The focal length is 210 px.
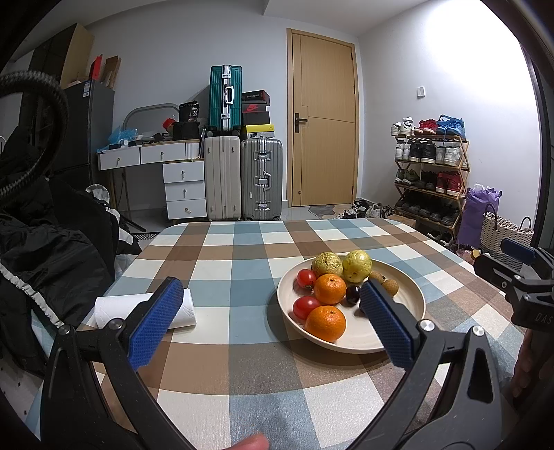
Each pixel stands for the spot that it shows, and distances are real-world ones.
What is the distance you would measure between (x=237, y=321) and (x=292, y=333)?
6.7 cm

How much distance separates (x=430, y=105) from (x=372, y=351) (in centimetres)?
213.8

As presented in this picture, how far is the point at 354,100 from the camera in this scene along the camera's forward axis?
7.415ft

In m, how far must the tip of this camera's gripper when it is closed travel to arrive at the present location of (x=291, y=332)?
0.130

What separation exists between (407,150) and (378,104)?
100.5 cm

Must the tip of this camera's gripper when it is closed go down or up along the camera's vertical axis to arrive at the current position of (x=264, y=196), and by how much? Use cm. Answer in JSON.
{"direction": "up", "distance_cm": 21.2}

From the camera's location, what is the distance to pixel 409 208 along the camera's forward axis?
151.9cm

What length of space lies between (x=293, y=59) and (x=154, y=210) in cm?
232.7

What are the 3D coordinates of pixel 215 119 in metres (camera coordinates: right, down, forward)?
(-0.458, -0.811, 1.594)

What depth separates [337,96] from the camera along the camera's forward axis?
86.68 inches

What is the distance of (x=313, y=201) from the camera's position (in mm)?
2555

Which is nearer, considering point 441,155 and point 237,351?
point 237,351

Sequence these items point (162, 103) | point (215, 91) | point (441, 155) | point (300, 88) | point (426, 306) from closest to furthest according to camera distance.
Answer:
point (426, 306) → point (441, 155) → point (215, 91) → point (162, 103) → point (300, 88)

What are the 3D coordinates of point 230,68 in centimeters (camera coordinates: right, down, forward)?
(-34.2, -127.3, 147.2)

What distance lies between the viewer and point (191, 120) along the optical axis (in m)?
1.555

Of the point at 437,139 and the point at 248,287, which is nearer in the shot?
the point at 248,287

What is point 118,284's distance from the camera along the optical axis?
26.9 cm

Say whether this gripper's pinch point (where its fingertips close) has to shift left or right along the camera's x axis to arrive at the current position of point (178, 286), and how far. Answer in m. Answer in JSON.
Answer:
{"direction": "left", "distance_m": 0.046}

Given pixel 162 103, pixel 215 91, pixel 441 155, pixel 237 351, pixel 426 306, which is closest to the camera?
pixel 237 351

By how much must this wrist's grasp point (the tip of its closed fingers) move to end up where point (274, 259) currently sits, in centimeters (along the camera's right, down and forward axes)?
(0.7, 4.3, 25.3)

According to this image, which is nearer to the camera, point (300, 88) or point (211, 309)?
point (211, 309)

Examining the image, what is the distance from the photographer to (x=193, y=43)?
1636mm

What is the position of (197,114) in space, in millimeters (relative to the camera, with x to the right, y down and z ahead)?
(-616, -863, 1568)

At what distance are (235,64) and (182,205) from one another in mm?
1596

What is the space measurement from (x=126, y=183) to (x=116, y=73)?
1321 mm

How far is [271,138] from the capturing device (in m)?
1.829

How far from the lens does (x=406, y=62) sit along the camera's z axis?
1417mm
